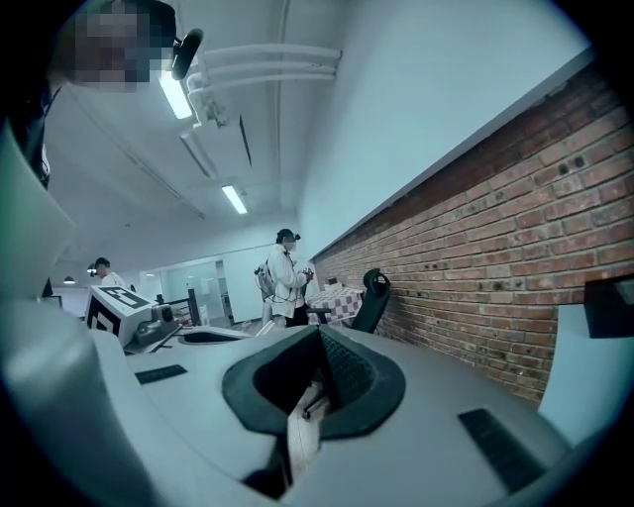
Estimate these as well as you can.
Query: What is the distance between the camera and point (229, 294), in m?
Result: 3.706 m, roughly.
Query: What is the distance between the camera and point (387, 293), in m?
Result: 0.825 m, roughly.
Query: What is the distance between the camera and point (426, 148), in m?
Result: 0.503 m, roughly.
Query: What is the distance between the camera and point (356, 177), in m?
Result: 1.112 m, roughly.
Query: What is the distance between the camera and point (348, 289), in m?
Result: 1.913 m, roughly.
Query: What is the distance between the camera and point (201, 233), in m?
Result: 3.667 m, roughly.
